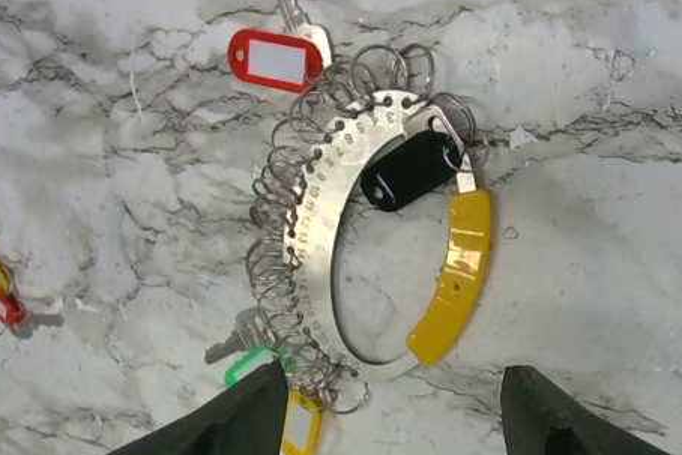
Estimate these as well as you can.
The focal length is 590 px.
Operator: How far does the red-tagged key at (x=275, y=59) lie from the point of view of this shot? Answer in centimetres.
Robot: Around 25.5 cm.
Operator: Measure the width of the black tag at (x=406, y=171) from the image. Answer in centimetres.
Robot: Maybe 2.4 cm.
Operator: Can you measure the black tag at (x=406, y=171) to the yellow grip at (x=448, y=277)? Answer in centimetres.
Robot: Roughly 4.6 cm in a straight line.
